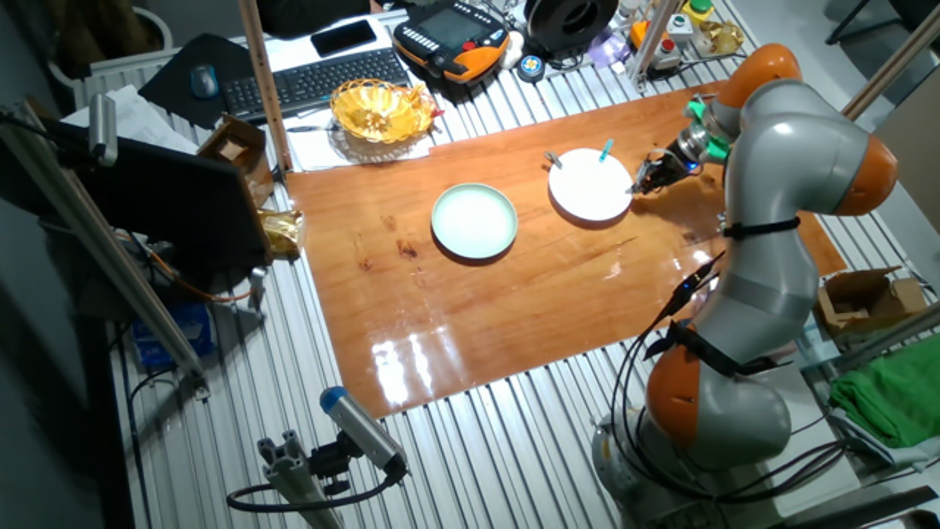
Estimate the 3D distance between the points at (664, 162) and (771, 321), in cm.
60.8
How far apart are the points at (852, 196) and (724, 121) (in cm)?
45.7
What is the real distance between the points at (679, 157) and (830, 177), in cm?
55.1
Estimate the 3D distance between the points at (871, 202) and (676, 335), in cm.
32.4
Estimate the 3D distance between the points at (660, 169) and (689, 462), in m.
0.706
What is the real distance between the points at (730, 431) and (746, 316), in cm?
16.6
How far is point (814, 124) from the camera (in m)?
0.915
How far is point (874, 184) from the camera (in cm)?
90.0
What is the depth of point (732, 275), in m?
0.972
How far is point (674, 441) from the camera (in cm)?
98.7
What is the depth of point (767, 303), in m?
0.937
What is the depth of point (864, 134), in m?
0.918
